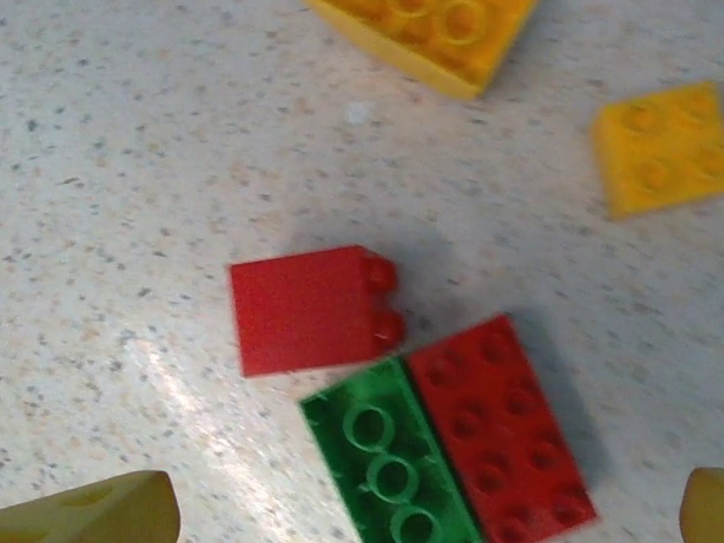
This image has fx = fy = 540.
Question: Suppose the smaller red brick located at (314,308) was accidentally set down in the long red brick located at (500,430)'s spot. To return it, should it go right or left in this view? Format: JSON
Answer: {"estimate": "left"}

Question: From the camera's view, does putting your hand on the left side of the green brick located at (390,492) and pushing move the green brick located at (390,492) toward the long red brick located at (500,430)? Format: JSON
Answer: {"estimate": "yes"}

Question: Ranking the objects by how close they appear to the image's bottom edge, closest first, does the long red brick located at (500,430) rank above the smaller red brick located at (314,308)? Format: JSON
Answer: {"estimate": "yes"}

Question: Ranking the objects by how close they appear to the image's bottom edge, closest first, does the smaller red brick located at (314,308) rank above the green brick located at (390,492)? Format: JSON
Answer: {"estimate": "no"}

